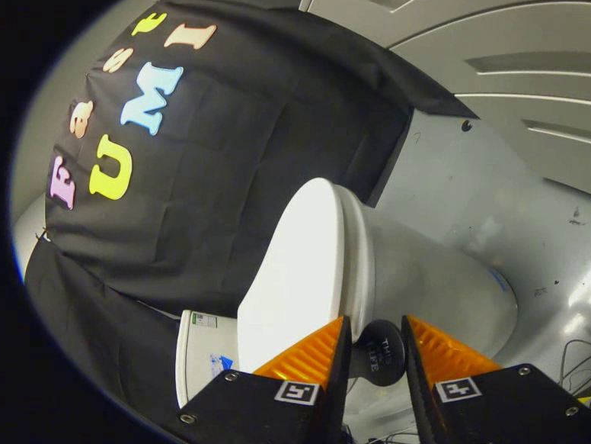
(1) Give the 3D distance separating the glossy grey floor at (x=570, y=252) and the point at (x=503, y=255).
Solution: Somewhere around 146 millimetres.
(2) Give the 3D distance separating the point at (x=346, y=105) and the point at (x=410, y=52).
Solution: Somewhere around 883 millimetres.
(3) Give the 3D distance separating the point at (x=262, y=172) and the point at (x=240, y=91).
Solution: Somewhere around 418 millimetres.
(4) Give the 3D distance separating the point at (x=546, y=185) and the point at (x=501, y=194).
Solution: Somewhere around 114 millimetres.
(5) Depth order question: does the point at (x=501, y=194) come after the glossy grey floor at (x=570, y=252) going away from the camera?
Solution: Yes.
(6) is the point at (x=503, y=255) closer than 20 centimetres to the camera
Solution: No.
